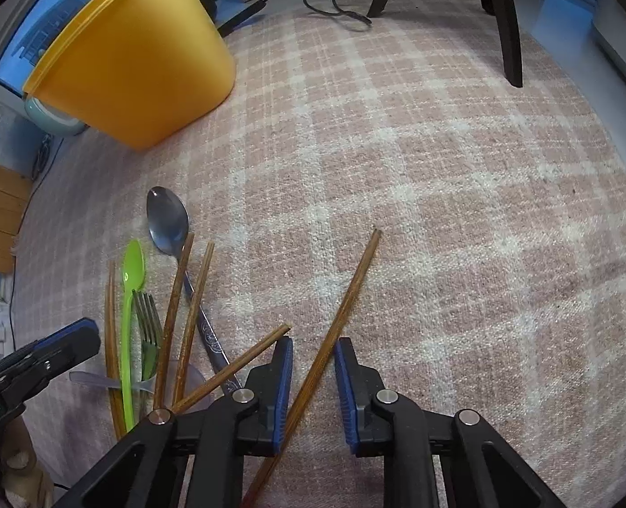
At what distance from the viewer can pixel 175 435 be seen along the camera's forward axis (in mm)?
59

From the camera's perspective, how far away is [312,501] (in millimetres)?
105

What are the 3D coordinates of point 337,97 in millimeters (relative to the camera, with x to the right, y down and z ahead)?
(17, -107, 164)

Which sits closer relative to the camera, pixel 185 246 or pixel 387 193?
pixel 387 193

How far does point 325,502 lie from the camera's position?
10.3cm

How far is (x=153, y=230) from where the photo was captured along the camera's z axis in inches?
6.55

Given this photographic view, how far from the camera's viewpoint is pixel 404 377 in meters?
0.114

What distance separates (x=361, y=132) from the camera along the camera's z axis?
0.152 m

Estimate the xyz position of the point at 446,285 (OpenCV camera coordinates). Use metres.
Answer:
(0.064, 0.014, 0.119)

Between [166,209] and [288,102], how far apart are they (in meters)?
0.113

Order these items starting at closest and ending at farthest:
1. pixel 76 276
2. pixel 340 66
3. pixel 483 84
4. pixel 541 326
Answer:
pixel 541 326
pixel 483 84
pixel 340 66
pixel 76 276

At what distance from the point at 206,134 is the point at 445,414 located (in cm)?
24.1

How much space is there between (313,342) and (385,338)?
35mm

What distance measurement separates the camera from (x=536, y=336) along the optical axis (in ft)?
0.324

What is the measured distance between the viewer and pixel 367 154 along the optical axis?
147 millimetres

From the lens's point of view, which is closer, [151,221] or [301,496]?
[301,496]

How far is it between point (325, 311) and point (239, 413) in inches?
2.85
